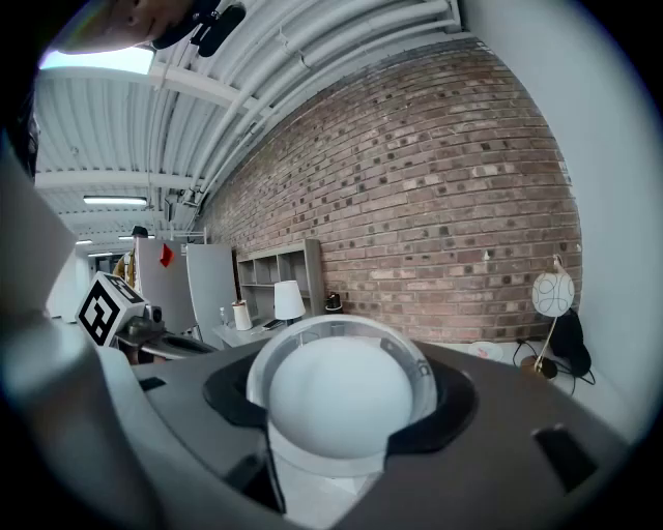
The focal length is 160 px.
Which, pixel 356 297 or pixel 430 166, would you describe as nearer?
pixel 430 166

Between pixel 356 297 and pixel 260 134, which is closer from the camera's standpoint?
pixel 356 297

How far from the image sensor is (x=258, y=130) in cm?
125.8

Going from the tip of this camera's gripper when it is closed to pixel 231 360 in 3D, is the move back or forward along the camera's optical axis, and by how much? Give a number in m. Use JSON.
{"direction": "back", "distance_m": 0.048}

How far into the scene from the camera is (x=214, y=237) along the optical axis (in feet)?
7.234

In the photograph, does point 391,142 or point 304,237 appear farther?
point 304,237

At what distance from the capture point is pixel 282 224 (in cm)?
117.0

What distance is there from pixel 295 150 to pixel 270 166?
33.1cm

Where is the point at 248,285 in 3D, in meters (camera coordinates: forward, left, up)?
(1.250, 0.749, -0.190)

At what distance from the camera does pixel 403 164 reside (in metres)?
0.653

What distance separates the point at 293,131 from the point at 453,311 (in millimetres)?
1627

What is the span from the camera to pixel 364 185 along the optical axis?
0.778 m

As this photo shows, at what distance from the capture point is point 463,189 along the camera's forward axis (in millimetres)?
523

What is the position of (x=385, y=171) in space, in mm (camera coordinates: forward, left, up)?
(705, -259, 466)

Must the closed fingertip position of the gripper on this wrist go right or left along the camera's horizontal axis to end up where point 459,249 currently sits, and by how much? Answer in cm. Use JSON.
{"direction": "right", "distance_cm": 53.8}

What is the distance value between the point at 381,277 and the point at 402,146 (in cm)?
68.0

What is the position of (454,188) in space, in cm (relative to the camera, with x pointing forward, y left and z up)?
(54.5, -51.9, 32.4)

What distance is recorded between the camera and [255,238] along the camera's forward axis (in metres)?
1.416

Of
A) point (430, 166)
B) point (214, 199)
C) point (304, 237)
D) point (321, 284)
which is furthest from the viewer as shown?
point (214, 199)

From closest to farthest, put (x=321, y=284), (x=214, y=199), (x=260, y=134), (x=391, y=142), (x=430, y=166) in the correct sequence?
(x=430, y=166) → (x=391, y=142) → (x=321, y=284) → (x=260, y=134) → (x=214, y=199)

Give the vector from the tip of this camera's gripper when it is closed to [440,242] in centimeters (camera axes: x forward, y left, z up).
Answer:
(49.9, -47.0, 14.3)

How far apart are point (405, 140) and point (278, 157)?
1042 mm

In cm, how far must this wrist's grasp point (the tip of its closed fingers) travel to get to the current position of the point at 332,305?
73.0

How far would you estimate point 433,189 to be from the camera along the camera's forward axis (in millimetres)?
596

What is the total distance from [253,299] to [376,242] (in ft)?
4.181

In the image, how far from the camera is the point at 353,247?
2.771 feet

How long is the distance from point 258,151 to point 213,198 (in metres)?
1.579
